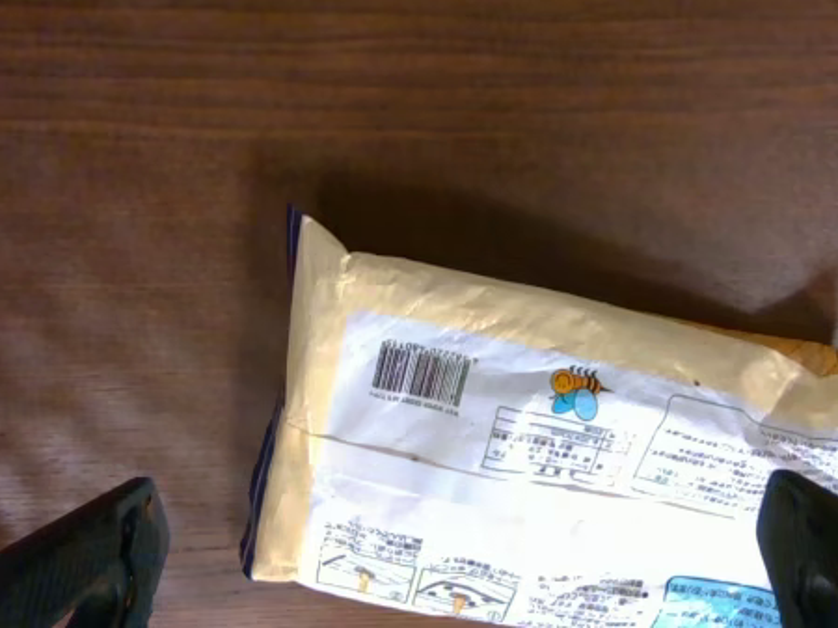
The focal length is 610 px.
Does the TCP fall short of the barcode after 0.09 m along its heading? -> No.
In which lateral direction, left or right, does the barcode sit relative to the gripper? -> Left.
